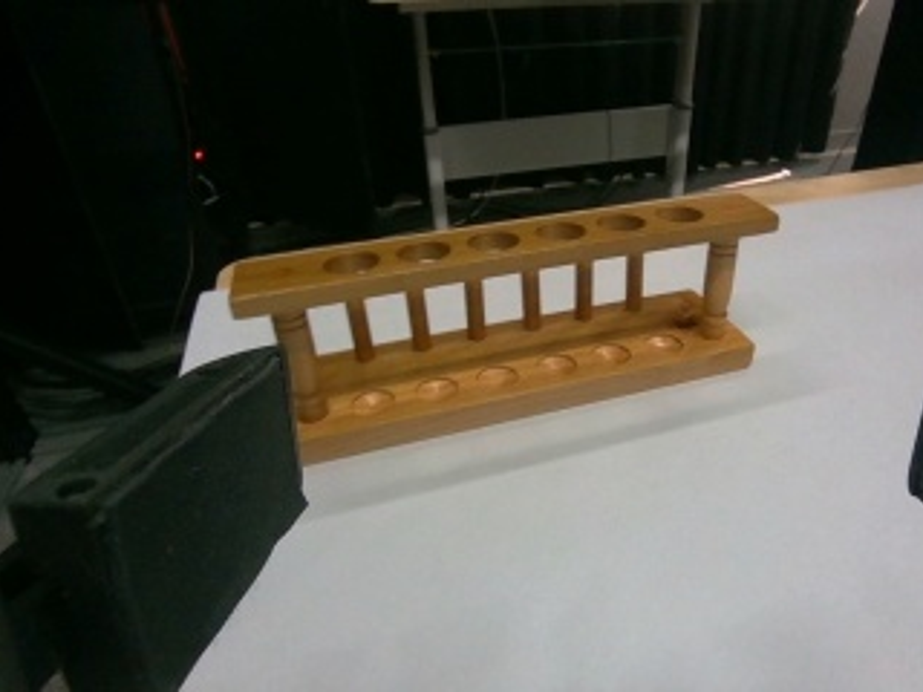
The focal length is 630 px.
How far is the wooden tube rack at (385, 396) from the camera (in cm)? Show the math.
True span ≈ 9.0 cm
Edges: (498, 224), (526, 413)
Apparent span = √((526 − 498)² + (413 − 224)²) = 191 px
Depth = focal length × true span ÷ apparent span = 630 × 9.0 ÷ 191 = 29.7 cm
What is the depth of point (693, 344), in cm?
33.1
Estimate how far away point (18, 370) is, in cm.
126.4
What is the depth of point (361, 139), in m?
1.57
